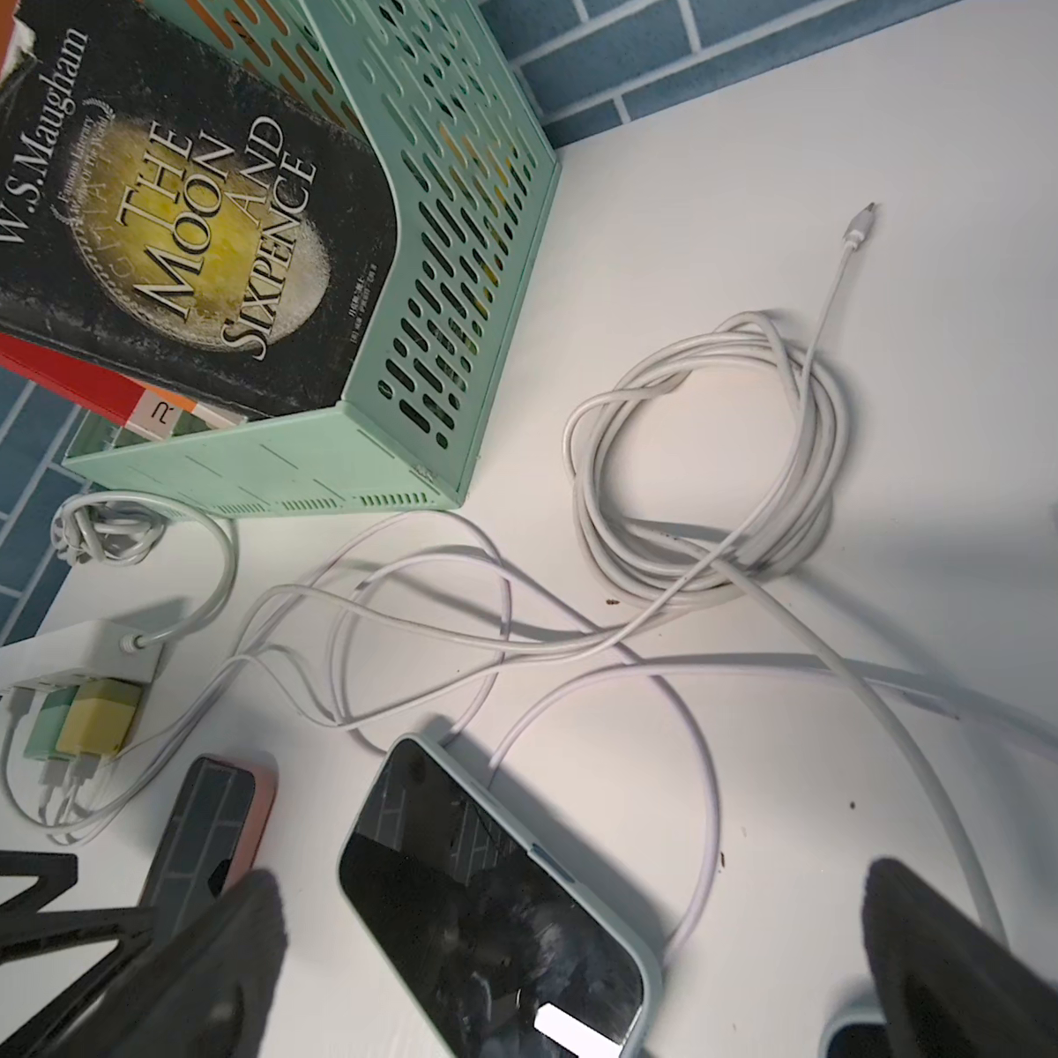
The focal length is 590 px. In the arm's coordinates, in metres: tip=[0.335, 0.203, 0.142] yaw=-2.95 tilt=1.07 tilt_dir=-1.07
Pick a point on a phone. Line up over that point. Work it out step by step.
Phone: pixel (527, 972)
Going straight down, the gripper lands at: (755, 905)
Offset right in the picture: about -0.079 m
Offset up in the picture: about -0.019 m
Picture right, in the arm's axes = (cos(yaw), sin(yaw)) = (cos(-2.95), sin(-2.95)) = (-0.982, -0.190)
Picture up, in the arm's axes = (-sin(yaw), cos(yaw)) = (0.190, -0.982)
Move = offset right * picture right + offset up * picture up = -0.079 * (-0.982, -0.190) + (-0.019) * (0.190, -0.982) = (0.074, 0.034) m
Goal = tip + move = (0.335, 0.203) + (0.074, 0.034) = (0.409, 0.237) m
Distance to move = sqrt(0.074^2 + 0.034^2) = 0.081 m
Lined up before the move (within 0.02 m)? 0.081 >= 0.02, so no
